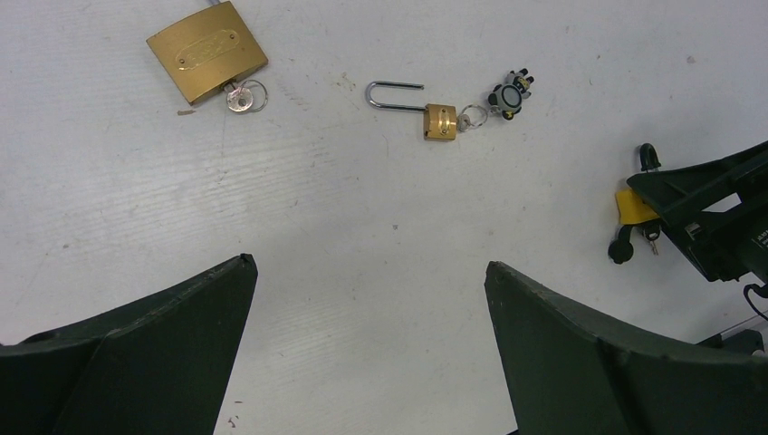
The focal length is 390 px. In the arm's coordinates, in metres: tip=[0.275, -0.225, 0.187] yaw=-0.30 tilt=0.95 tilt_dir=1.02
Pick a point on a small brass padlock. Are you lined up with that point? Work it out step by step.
Small brass padlock: at (206, 49)
Where the gripper would land, going straight down: (308, 247)
Error right in the picture ≈ -0.077 m
Error up in the picture ≈ 0.143 m
Picture right, in the arm's axes = (cos(yaw), sin(yaw)) = (cos(-0.30), sin(-0.30)) = (0.955, -0.296)
Picture up, in the arm's axes = (-sin(yaw), cos(yaw)) = (0.296, 0.955)
Move = error right × picture right + error up × picture up = -0.077 × (0.955, -0.296) + 0.143 × (0.296, 0.955) = (-0.031, 0.159) m
New position = tip + move = (0.275, -0.225) + (-0.031, 0.159) = (0.244, -0.066) m
Distance to move = √((-0.031)² + 0.159²) = 0.162 m
Lined up (within 0.02 m)? 0.162 ≥ 0.02, so no
